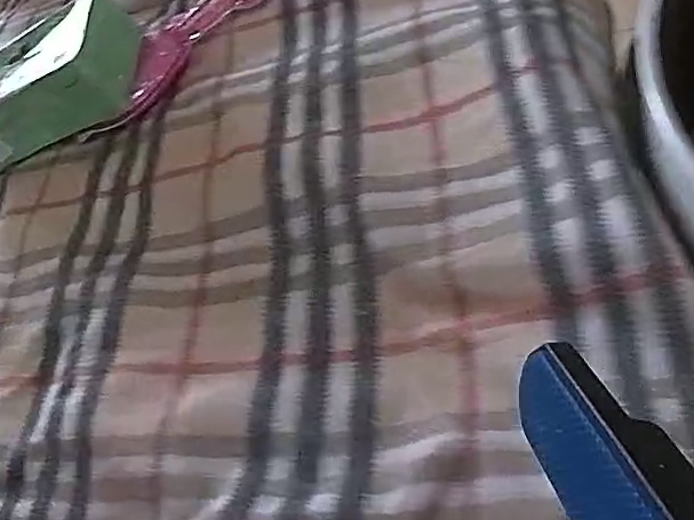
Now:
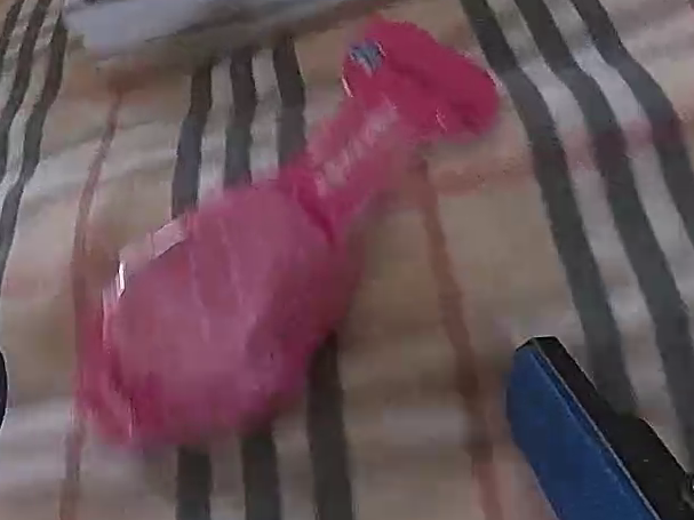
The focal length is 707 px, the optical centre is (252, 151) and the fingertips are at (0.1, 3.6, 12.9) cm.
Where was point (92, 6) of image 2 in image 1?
out of view
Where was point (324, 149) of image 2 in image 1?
[192, 13]
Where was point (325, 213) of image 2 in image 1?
[181, 36]
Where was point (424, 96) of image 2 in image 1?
out of view
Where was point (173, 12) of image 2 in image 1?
out of view
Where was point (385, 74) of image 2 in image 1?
out of view
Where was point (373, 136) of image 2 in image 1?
[213, 5]
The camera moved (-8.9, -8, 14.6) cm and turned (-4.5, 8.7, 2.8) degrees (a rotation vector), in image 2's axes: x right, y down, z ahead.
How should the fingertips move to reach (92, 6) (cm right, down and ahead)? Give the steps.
Match in image 1: out of view, so can't triangulate
Depth by eye: about 19.4 cm
Right of the camera: about -4.5 cm
Down from the camera: about -4.1 cm
From the fingertips = (right, down, depth) - fingertips = (-4.5, -4.1, 19.4) - (0.1, 3.6, 12.9) = (-4.6, -7.7, 6.5) cm
Would closing now pinch that exact spot? no
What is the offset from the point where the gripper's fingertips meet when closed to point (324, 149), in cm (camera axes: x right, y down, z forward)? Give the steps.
Match in image 1: (192, 13)
Lens distortion: small
Without the rotation = (192, 13) rotated by (4.5, -8.7, -2.8) degrees = (71, -44)
Disparity in x = 71 - 324 = -253 px
Pixels from centre = 71 - 252 = -181 px
Depth = (focal length * move right - pixels from centre * move ahead) / disparity = (707 * (-8.9) - (-181) * 14.6) / (-253) = (-6292.3 - (-2642.6)) / (-253) = -3649.7 / (-253) = 14.4 cm
Right of the camera = (x - centre x) * depth / focal length = (324 - 252) * 14.4 / 707 = 1.5 cm
Down from the camera = (y - centre y) * depth / focal length = (149 - 151) * 14.4 / 707 = 0.0 cm
From the fingertips = (right, down, depth) - fingertips = (1.5, 0.0, 14.4) - (0.1, 3.6, 12.9) = (1.4, -3.6, 1.5) cm
Would closing now pinch that exact spot? no
